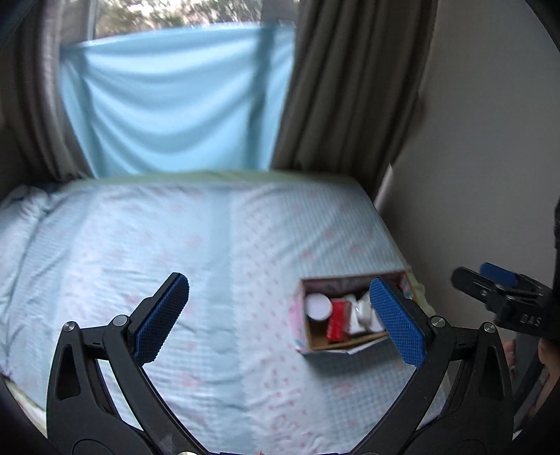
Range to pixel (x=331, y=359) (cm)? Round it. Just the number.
43
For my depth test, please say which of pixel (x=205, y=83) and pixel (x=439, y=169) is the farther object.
pixel (x=205, y=83)
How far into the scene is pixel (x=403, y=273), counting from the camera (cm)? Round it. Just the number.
52
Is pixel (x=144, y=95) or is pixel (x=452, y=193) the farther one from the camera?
pixel (x=144, y=95)
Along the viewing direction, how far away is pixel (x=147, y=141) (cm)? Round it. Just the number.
90
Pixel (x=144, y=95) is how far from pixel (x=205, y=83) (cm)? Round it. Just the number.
30
